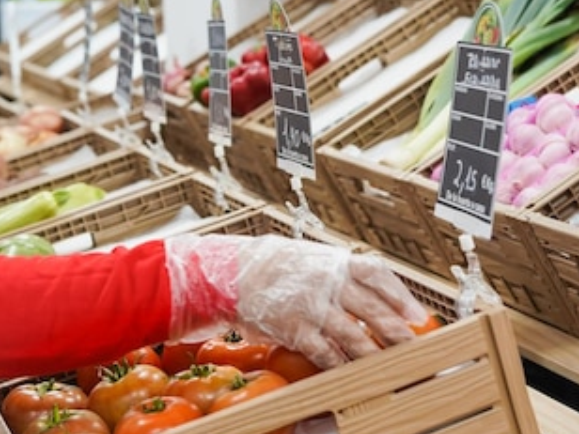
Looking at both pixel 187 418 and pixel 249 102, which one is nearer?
pixel 187 418

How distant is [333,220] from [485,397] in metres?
1.18

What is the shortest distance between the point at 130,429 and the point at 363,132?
131cm

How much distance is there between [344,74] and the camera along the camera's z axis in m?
3.10

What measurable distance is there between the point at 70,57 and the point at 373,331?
4.00 meters

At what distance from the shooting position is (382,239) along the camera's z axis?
94.5 inches

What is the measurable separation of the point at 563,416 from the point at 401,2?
1997mm

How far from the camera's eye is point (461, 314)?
58.9 inches

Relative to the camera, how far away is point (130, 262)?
1312mm

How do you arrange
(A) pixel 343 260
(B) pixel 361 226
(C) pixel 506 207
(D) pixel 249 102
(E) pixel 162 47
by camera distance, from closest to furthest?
(A) pixel 343 260 → (C) pixel 506 207 → (B) pixel 361 226 → (D) pixel 249 102 → (E) pixel 162 47

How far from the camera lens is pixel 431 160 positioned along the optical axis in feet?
7.28

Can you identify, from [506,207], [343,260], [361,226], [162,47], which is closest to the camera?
[343,260]

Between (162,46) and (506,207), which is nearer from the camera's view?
(506,207)

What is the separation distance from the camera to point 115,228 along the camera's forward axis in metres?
2.54

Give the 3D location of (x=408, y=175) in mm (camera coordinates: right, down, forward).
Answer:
(191, -67, 2113)

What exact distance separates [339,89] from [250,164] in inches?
11.3

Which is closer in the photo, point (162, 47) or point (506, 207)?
point (506, 207)

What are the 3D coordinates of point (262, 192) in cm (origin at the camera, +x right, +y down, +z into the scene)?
(-6, -6, 301)

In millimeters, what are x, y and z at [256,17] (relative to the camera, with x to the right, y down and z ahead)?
(-107, -657, 4279)

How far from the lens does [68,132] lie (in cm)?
361

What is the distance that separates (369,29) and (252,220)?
142 cm

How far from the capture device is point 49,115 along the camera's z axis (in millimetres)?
3833

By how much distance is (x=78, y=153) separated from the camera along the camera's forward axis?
347cm
